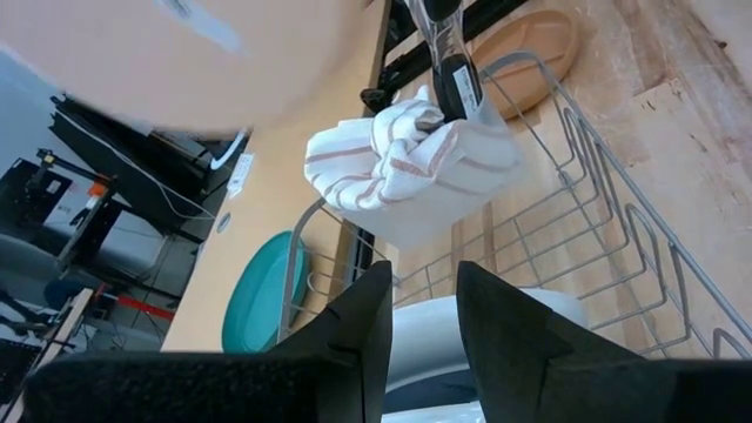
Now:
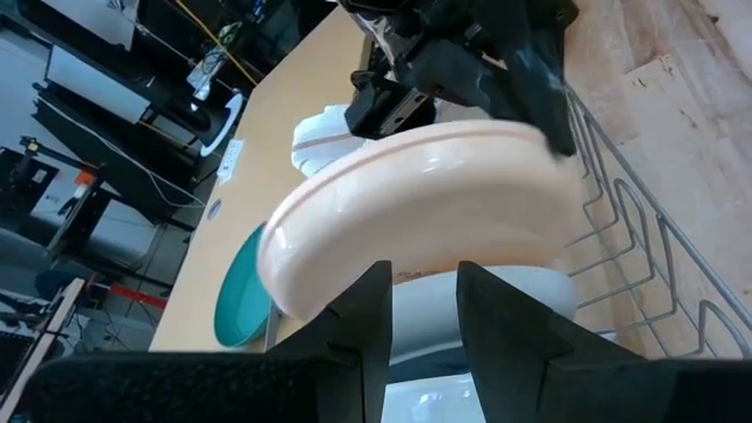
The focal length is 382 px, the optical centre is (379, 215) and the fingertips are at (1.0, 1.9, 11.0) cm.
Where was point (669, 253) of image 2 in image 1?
[681, 278]
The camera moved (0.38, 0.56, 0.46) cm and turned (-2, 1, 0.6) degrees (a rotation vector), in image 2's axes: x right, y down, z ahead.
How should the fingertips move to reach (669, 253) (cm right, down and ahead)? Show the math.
In image 1: (681, 278)
Lens distortion: small
Corrected for the turn = (681, 278) rotated by (2, -1, -0.6) degrees = (669, 261)
Parallax in y = 261 - 253 = 8 px, too small to triangulate
Estimated depth ≈ 28.1 cm
Right of the camera ≈ 21.6 cm
Down from the camera ≈ 2.8 cm
Offset = (right, down, depth) - fingertips = (21.6, 2.8, 28.1) - (1.0, 1.9, 11.0) = (20.6, 0.9, 17.1) cm
If I closed now, would that point be between the fingertips? no
